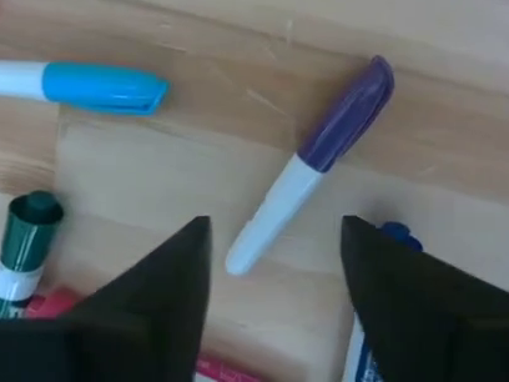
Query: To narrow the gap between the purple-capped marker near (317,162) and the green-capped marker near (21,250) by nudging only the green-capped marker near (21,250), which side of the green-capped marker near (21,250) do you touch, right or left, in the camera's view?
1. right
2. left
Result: 2
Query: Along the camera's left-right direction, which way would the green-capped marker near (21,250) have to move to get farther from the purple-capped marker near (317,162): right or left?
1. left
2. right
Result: 1
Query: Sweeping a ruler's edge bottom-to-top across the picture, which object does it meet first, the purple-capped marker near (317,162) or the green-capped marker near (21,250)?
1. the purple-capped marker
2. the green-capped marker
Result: 2
